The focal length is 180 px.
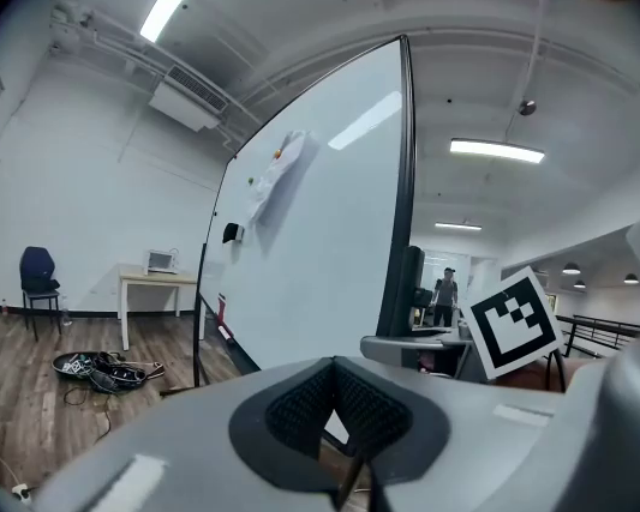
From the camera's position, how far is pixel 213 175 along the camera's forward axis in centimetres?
273.7

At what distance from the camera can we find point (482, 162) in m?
2.502

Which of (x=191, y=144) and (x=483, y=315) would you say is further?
(x=191, y=144)

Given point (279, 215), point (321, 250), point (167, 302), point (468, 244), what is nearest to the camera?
point (321, 250)

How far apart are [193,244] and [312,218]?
303.8cm

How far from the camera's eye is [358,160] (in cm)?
28.3

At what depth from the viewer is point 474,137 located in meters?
2.062

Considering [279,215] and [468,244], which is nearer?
[279,215]

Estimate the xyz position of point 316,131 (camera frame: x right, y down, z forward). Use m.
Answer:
(-0.012, -0.306, 0.401)

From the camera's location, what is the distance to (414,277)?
188 mm

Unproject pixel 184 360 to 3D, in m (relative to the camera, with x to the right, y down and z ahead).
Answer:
(-1.359, 0.998, 1.403)

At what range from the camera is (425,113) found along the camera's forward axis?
2055 mm

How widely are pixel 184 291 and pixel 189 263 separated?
0.461 meters

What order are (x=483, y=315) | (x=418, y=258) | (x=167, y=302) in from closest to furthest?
1. (x=483, y=315)
2. (x=418, y=258)
3. (x=167, y=302)

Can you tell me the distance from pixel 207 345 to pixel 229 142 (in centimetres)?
284.5

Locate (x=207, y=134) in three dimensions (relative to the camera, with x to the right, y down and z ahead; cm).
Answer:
(-187.4, -202.0, 248.0)

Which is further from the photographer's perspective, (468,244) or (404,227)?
(468,244)

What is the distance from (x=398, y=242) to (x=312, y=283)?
0.158 m

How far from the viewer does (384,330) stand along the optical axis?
194 mm

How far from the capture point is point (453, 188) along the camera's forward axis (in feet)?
12.152

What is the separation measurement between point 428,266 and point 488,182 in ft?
9.550

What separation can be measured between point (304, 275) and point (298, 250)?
55 mm

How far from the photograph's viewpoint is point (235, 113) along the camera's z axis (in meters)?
2.289
